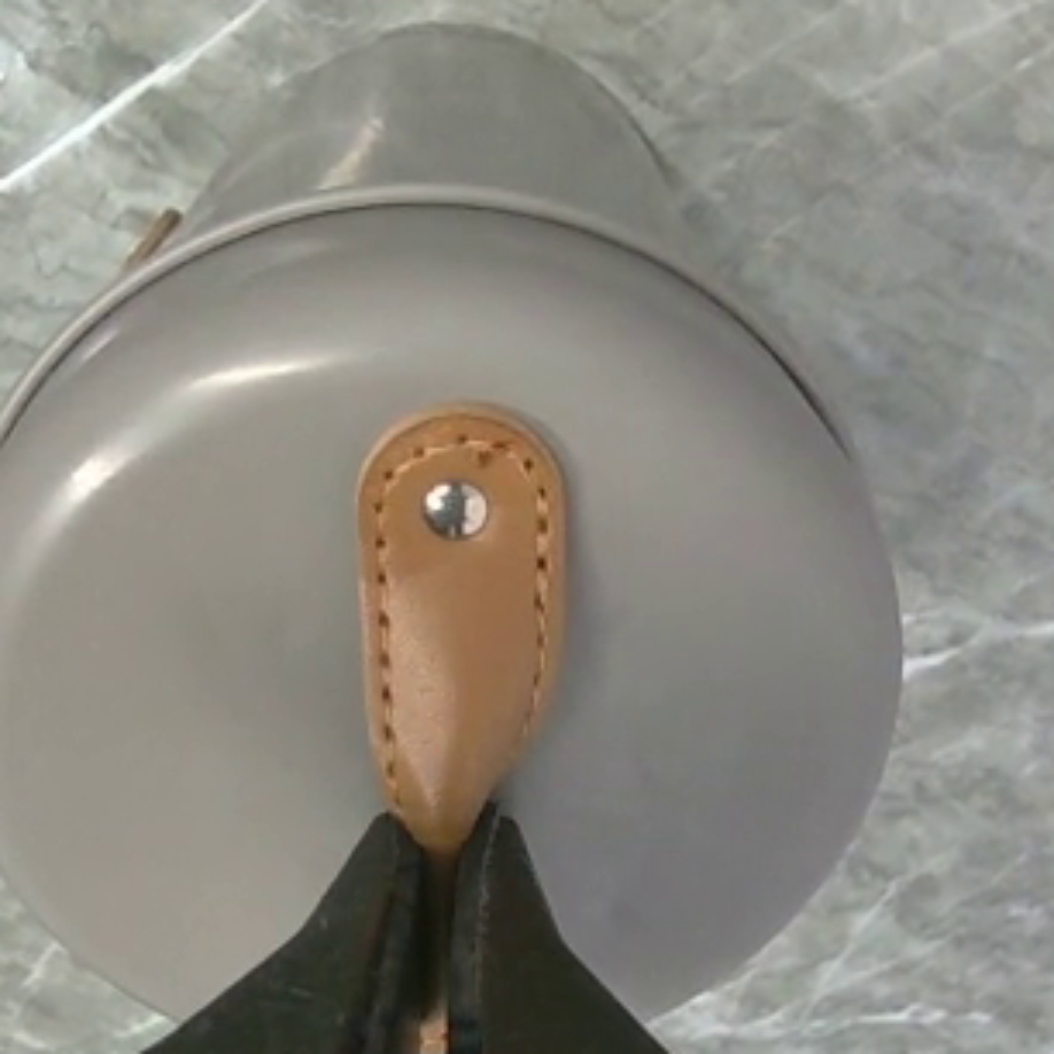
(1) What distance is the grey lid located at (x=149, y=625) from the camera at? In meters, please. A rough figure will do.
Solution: The grey lid located at (x=149, y=625) has a depth from the camera of 0.13 m.
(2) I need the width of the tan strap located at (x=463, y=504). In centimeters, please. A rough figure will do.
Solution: The estimated width of the tan strap located at (x=463, y=504) is 2 cm.
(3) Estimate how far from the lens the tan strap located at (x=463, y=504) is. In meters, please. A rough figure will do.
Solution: The tan strap located at (x=463, y=504) is at a depth of 0.12 m.
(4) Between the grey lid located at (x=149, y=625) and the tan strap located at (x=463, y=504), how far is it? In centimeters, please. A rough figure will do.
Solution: From the tan strap located at (x=463, y=504) to the grey lid located at (x=149, y=625) it is 3 cm.
